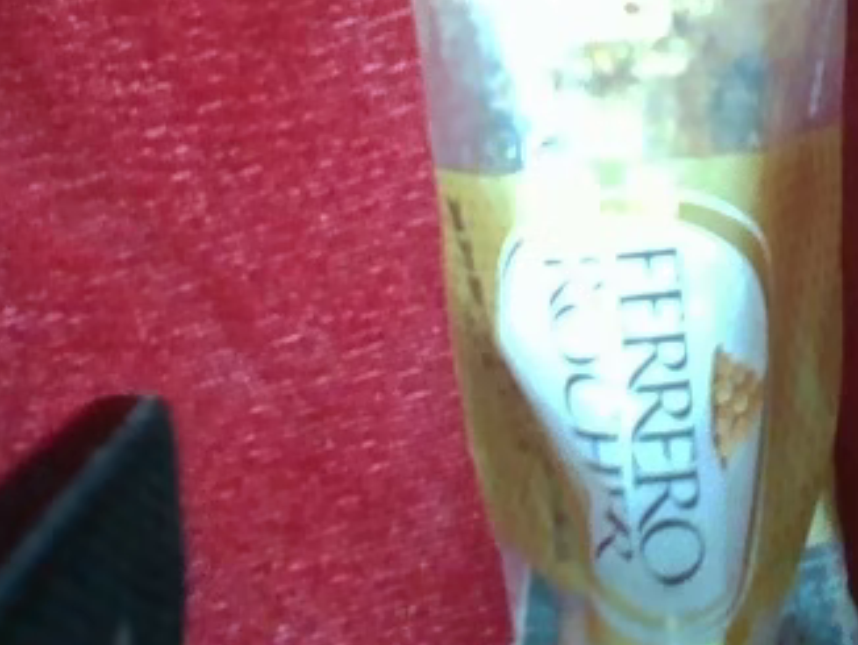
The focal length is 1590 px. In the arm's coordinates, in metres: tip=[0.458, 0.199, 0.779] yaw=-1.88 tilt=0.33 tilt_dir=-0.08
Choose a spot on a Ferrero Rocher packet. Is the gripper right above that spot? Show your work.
Ferrero Rocher packet: at (638, 209)
Spot straight below the gripper: (622, 450)
Offset right in the picture ≈ 0.001 m
Offset up in the picture ≈ 0.020 m
Picture right, in the arm's axes = (cos(yaw), sin(yaw)) = (cos(-1.88), sin(-1.88)) = (-0.304, -0.953)
Picture up, in the arm's axes = (-sin(yaw), cos(yaw)) = (0.953, -0.304)
Move = offset right × picture right + offset up × picture up = 0.001 × (-0.304, -0.953) + 0.020 × (0.953, -0.304) = (0.019, -0.007) m
Target = tip + move = (0.458, 0.199) + (0.019, -0.007) = (0.477, 0.192) m
Length of the move = √(0.019² + (-0.007)²) = 0.02025 m
Lined up (within 0.02 m)? 0.02025 ≥ 0.02, so no
